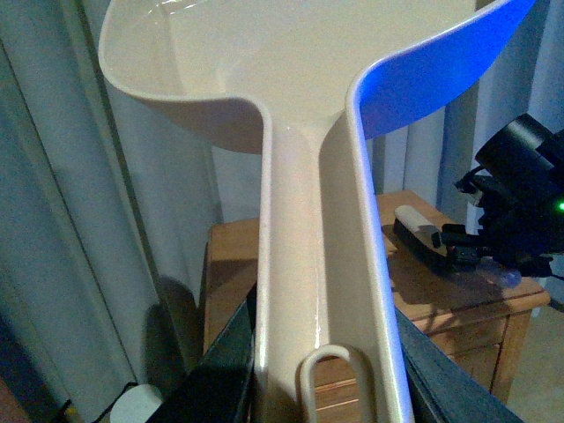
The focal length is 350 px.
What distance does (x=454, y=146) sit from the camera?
85.1 centimetres

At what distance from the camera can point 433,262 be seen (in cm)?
56.3

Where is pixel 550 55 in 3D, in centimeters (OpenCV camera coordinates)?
(59.7, -35.5, 77.4)

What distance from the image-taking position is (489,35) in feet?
0.351

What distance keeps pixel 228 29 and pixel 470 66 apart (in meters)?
0.160

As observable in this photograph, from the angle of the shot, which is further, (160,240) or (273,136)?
(160,240)

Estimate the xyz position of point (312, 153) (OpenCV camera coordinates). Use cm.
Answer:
(1.1, -2.1, 12.1)

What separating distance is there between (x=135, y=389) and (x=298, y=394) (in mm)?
923

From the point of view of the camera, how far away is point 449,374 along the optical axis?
6.6cm

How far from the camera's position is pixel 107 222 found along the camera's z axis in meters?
0.707

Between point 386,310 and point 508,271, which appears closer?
point 386,310

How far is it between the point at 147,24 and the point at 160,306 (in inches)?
29.05

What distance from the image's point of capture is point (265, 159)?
0.096 m

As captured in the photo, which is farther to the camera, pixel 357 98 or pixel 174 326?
pixel 174 326

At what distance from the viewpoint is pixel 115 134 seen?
68.0 centimetres

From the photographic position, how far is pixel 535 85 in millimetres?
789

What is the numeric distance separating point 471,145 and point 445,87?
80.1cm

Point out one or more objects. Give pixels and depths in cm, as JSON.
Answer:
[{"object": "glossy beige dustpan", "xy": [308, 176], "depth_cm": 11.6}]
